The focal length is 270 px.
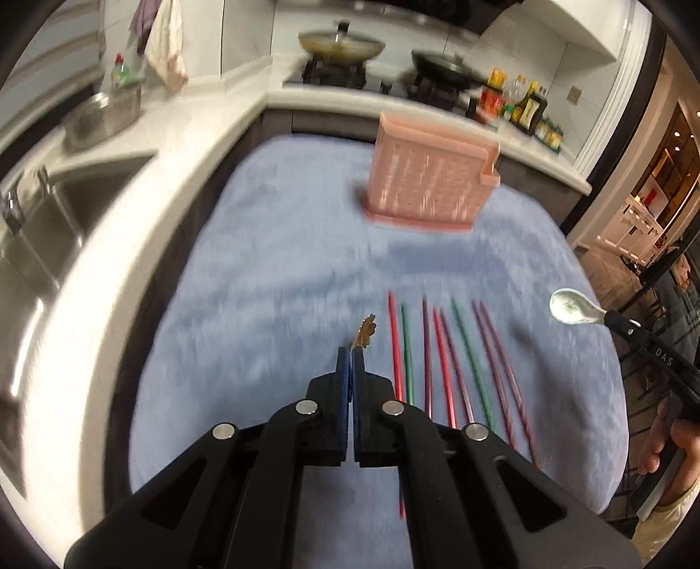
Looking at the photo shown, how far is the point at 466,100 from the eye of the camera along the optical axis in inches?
33.50

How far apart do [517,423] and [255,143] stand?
826 mm

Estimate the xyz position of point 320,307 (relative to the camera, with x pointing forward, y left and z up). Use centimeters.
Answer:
(28.3, 3.1, -2.4)

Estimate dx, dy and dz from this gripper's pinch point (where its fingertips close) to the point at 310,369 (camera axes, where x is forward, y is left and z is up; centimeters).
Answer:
(11.0, 3.7, -4.4)

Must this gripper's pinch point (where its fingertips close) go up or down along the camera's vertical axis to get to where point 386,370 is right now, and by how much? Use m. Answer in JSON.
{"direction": "down", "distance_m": 0.050}

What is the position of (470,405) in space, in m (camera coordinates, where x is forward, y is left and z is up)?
(0.238, -0.124, -0.126)

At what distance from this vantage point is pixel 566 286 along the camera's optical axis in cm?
36.6

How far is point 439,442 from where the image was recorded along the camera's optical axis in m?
0.06

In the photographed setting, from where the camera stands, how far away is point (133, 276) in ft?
0.72

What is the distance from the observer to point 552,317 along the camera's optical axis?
321 mm

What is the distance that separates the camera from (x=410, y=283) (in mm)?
321

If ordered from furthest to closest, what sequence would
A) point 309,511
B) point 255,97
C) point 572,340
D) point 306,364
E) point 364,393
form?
1. point 255,97
2. point 572,340
3. point 306,364
4. point 309,511
5. point 364,393

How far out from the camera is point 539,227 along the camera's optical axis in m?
0.46

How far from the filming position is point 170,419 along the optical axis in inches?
7.30

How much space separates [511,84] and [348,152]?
1169mm

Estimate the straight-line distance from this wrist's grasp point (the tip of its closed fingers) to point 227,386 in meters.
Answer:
0.15

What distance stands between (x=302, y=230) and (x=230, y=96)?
0.55 m

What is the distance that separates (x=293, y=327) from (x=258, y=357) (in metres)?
0.05

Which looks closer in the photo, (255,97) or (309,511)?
(309,511)

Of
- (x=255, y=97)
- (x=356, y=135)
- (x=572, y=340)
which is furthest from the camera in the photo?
(x=356, y=135)

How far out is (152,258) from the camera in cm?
25.8

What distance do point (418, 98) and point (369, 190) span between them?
2.235 feet

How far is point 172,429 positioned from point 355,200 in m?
0.39

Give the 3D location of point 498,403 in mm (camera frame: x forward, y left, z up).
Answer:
(244, -164, -132)

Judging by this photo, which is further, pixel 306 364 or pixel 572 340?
pixel 572 340

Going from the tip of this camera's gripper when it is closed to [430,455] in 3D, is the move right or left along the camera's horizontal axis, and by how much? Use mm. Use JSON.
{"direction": "right", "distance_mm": 21}

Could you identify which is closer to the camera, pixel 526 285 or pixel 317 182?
pixel 526 285
